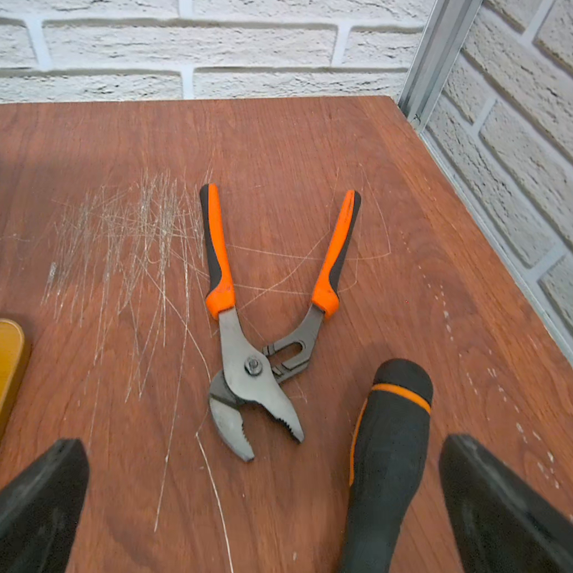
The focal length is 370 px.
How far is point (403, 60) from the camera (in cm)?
45.0
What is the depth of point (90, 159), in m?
0.329
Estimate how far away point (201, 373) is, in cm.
22.4
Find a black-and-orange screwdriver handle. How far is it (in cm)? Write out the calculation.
Pixel: (385, 456)
Opposite edges: (350, 470), (421, 480)
Span in pixels = √((421 - 350)² + (480 - 470)²) = 72 px
Actual span ≈ 3.3 cm
Depth = focal length · actual span / span in pixels = 370 · 3.3 / 72 = 17.0 cm
